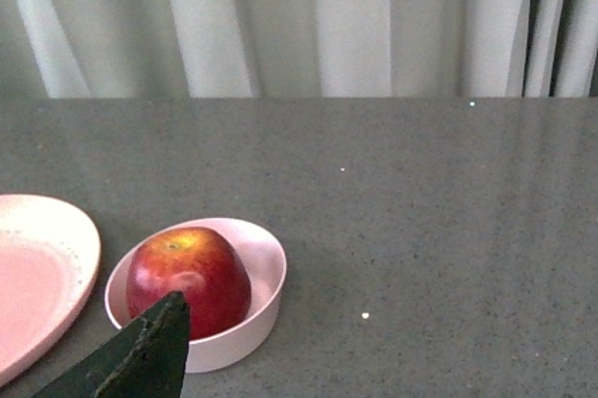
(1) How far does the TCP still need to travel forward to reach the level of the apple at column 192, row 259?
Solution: Along the gripper's pointing direction, the apple at column 192, row 259 lies ahead of the fingertips by 0.204 meters.
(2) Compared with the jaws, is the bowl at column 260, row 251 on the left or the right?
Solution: With the gripper as reference, the bowl at column 260, row 251 sits to the left.
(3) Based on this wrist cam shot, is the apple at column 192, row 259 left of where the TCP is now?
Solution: Yes.
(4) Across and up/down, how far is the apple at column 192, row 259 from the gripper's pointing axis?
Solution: The in-plane displacement from the gripper axis to the apple at column 192, row 259 amounts to 0.124 meters left and 0.150 meters down.
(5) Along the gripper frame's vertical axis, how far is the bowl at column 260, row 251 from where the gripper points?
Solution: For the arm to point straight at the bowl at column 260, row 251, its up/down shift in the gripper's own frame is 0.187 meters down.
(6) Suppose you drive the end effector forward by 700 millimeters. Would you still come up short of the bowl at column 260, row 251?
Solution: No.
